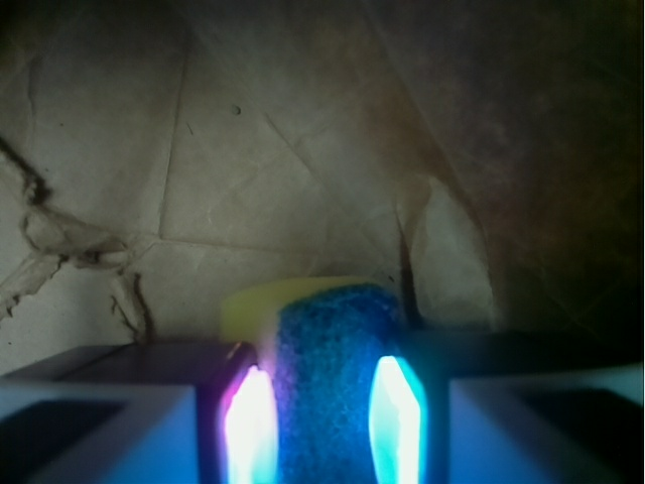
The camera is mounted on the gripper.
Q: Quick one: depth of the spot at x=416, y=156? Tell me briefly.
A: 7.5 centimeters from the camera.
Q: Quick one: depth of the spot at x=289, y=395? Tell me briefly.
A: 7.3 centimeters from the camera.
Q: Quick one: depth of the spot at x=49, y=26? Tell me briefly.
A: 6.7 centimeters from the camera.
